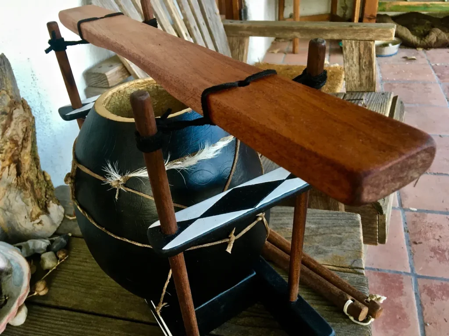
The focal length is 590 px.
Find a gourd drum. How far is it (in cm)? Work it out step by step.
Position in the image: (142, 211)
Edges: (101, 96), (214, 295)
Apparent span = √((214 - 101)² + (295 - 96)²) = 229 px
Actual span ≈ 29.3 cm
Distance = focal length · actual span / apparent span = 590 · 29.3 / 229 = 75.5 cm
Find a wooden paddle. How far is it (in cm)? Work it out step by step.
Position in the image: (275, 113)
Edges: (59, 13), (415, 177)
Apparent span = √((415 - 59)² + (177 - 13)²) = 392 px
Actual span ≈ 36.6 cm
Distance = focal length · actual span / apparent span = 590 · 36.6 / 392 = 55.1 cm
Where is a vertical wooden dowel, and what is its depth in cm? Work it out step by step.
Position in the image: (297, 244)
Edges: (292, 301), (302, 193)
Apparent span = √((302 - 292)² + (301 - 193)²) = 108 px
Actual span ≈ 14.6 cm
Distance = focal length · actual span / apparent span = 590 · 14.6 / 108 = 79.8 cm
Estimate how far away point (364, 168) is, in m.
0.500
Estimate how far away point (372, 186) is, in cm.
50.4
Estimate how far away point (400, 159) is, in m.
0.507
